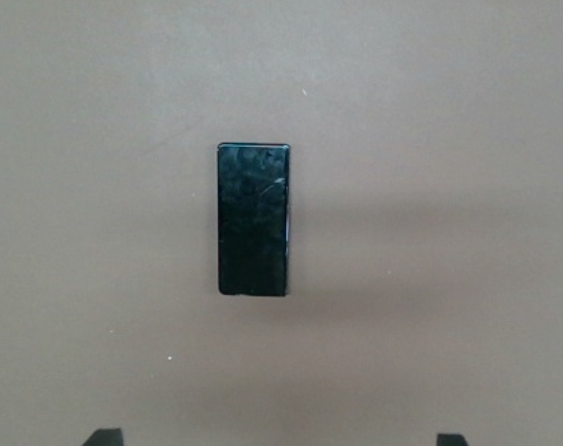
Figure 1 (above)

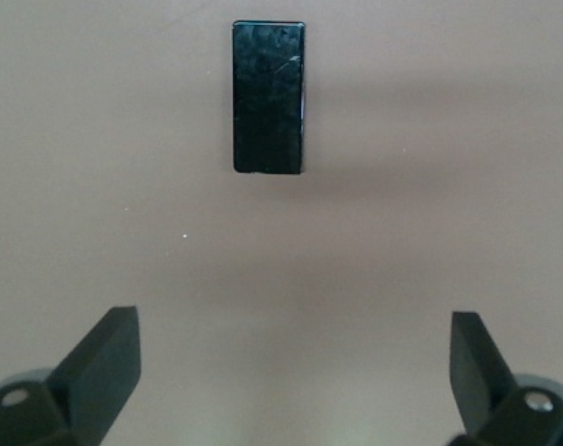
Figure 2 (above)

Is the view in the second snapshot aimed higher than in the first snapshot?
No
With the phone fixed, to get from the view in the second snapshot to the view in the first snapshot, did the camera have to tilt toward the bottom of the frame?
No
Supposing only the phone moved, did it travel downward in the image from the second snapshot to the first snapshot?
Yes
